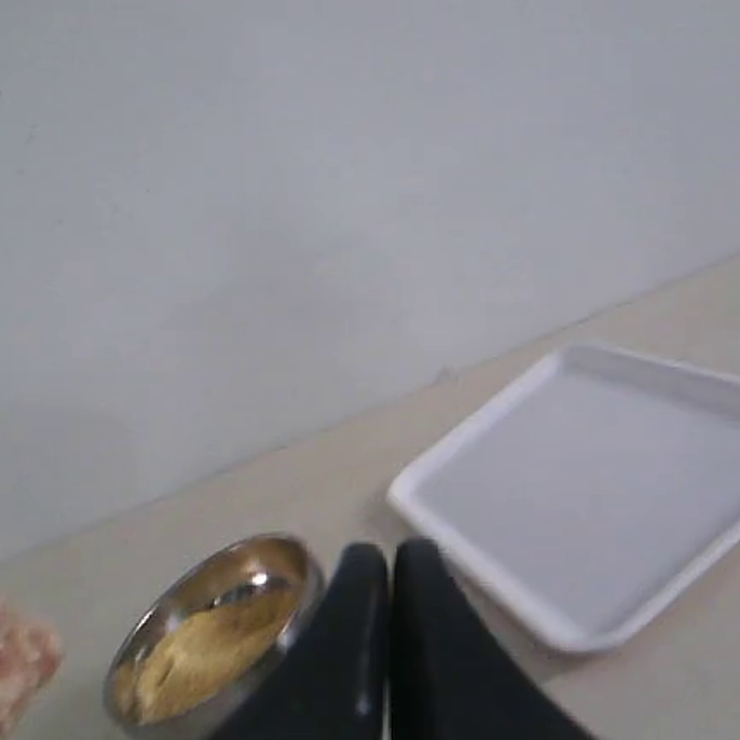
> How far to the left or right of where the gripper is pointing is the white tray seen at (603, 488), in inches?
right: 5.1
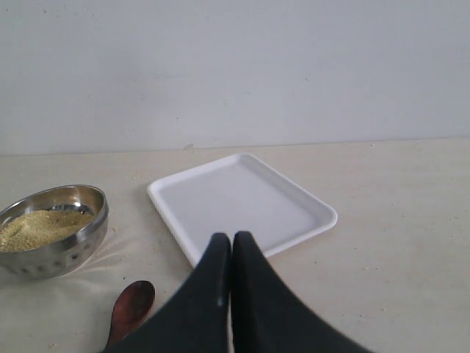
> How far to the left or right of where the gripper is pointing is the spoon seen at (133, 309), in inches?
left: 3.9
